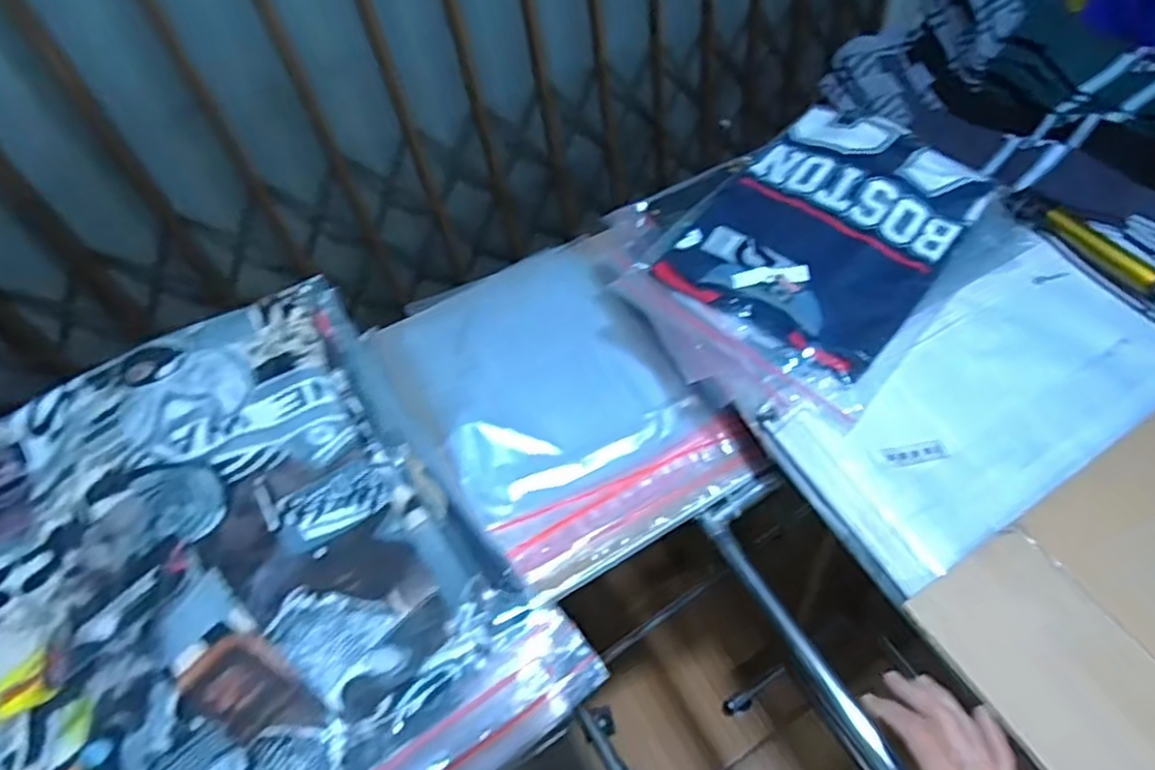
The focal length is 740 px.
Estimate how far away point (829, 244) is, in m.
0.794
